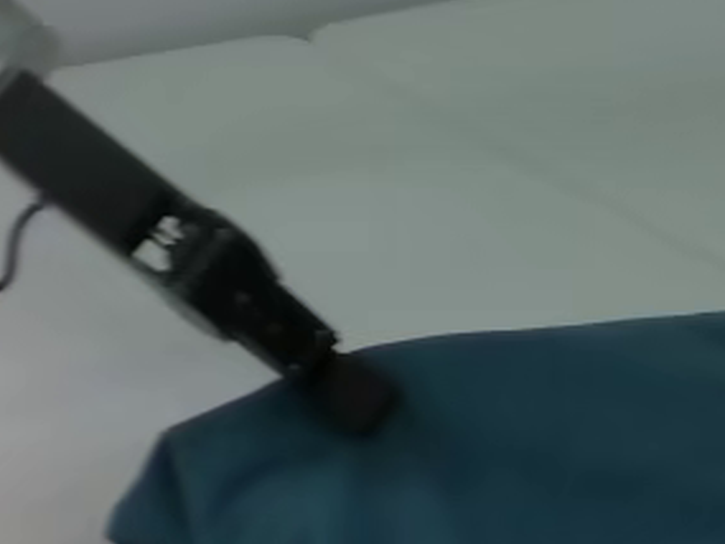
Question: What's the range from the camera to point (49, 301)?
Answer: 0.664m

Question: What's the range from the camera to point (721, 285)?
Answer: 0.650m

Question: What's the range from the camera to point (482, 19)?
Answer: 1.016m

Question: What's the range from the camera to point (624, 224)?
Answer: 0.712m

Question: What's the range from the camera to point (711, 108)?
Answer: 0.851m

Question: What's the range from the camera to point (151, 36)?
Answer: 0.984m

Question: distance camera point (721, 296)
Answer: 0.642m

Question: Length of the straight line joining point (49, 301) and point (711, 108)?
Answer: 0.390m

